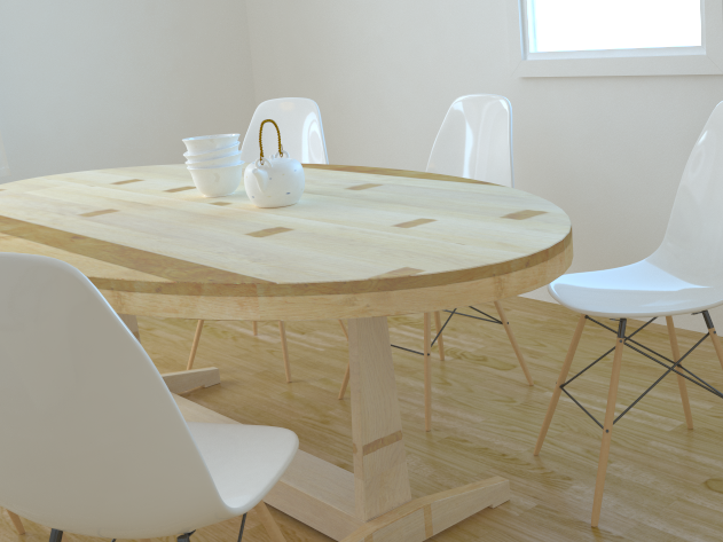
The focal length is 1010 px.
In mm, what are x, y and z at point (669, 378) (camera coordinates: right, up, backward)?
(949, -332, -3109)

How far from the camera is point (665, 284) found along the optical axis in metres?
2.48

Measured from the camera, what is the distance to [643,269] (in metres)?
2.58

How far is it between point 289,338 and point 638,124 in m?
1.51

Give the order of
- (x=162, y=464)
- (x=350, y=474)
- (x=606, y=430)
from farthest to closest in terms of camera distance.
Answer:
(x=350, y=474)
(x=606, y=430)
(x=162, y=464)

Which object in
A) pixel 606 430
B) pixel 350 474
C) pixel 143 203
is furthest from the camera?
pixel 143 203

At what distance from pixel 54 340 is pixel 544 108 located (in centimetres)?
282

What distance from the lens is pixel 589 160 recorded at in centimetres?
370

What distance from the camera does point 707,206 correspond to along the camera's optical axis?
8.11 ft

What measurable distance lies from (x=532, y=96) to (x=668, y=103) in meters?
0.62

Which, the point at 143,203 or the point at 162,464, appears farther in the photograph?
the point at 143,203

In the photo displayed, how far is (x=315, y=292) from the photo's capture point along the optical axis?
1.72 metres

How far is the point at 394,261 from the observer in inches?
70.9

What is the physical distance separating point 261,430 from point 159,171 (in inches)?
67.8

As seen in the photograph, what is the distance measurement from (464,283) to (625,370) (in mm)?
1661

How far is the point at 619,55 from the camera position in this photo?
3.46 metres

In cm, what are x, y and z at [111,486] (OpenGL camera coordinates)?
(-34, -29, -142)

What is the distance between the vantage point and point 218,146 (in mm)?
2638

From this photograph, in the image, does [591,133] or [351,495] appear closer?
[351,495]

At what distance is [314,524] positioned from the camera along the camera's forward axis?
7.84 feet

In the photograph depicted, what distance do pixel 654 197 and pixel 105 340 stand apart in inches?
103

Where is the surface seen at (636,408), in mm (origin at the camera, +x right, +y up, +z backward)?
(790, -394, -2912)

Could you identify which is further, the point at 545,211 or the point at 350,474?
the point at 350,474
